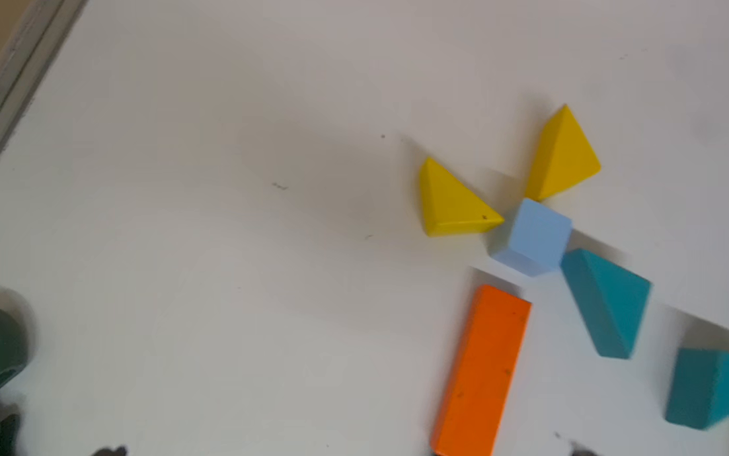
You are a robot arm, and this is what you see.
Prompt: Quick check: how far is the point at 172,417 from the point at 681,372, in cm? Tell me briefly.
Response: 28.6 cm

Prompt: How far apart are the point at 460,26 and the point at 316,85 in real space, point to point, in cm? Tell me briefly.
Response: Around 10.4 cm, point to point.

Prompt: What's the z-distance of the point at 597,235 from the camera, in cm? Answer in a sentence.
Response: I'd estimate 27.7 cm.

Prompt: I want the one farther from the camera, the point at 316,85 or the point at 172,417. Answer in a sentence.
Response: I think the point at 316,85.

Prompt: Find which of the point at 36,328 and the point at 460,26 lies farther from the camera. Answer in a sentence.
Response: The point at 460,26 is deeper.

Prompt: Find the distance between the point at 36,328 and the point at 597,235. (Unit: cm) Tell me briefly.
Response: About 33.4 cm, straight-line.

